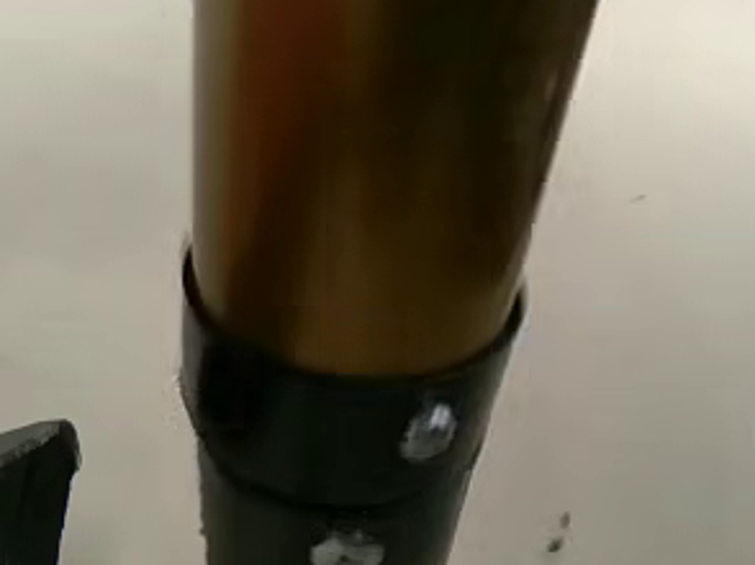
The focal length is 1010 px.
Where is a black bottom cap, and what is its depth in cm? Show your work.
Pixel: (332, 517)
Opposite edges: (198, 443), (471, 477)
Size in pixels = √((471 − 198)² + (477 − 443)²) = 275 px
Real size ≈ 2.6 cm
Depth = focal length × real size / size in pixels = 1010 × 2.6 / 275 = 9.5 cm
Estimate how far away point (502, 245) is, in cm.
7.8
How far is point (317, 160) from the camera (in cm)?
6.9
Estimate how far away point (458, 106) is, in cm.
6.7
